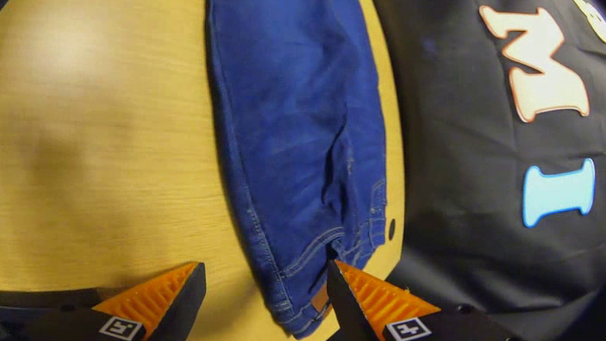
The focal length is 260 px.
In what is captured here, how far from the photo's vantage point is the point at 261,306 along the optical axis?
7.45 inches

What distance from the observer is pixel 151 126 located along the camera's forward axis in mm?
115

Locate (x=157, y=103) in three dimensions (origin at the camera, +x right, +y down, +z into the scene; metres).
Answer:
(-0.079, -0.042, 0.117)

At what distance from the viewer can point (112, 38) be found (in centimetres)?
8.7

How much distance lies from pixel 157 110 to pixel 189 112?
2.1 centimetres

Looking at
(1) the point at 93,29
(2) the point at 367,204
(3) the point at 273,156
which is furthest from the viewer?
(2) the point at 367,204

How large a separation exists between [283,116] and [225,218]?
0.103 metres

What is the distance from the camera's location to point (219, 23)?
0.463 feet

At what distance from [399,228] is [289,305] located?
0.529m

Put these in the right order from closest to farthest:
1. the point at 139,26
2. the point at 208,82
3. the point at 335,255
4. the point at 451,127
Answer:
the point at 139,26 → the point at 208,82 → the point at 335,255 → the point at 451,127

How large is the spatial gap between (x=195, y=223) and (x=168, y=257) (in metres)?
0.030

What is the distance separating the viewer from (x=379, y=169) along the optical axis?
433 mm

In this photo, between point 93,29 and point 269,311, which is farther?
point 269,311

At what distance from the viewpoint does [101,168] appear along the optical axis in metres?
0.093

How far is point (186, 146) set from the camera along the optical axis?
0.135 metres

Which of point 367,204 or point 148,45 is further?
point 367,204

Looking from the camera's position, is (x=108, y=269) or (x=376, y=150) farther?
(x=376, y=150)

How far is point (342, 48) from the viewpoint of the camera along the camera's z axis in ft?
0.851

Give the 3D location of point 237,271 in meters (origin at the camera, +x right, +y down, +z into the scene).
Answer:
(-0.046, 0.086, 0.168)

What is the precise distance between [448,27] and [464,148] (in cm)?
38.8

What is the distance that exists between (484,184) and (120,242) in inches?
28.14

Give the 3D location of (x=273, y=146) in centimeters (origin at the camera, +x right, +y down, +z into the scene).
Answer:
(-2.3, -2.1, 19.1)

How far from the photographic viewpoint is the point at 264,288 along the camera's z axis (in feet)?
0.617
